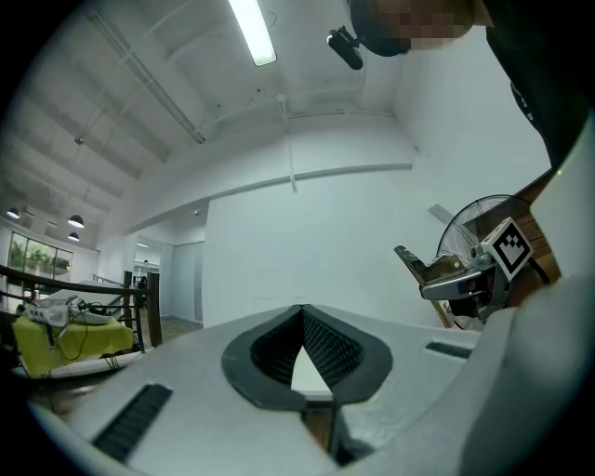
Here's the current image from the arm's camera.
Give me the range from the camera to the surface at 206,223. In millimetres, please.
1439
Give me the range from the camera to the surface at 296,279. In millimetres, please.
1106
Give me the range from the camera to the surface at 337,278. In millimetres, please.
1050
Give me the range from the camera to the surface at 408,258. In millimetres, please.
212
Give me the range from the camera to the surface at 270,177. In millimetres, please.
1366
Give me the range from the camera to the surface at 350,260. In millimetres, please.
1069
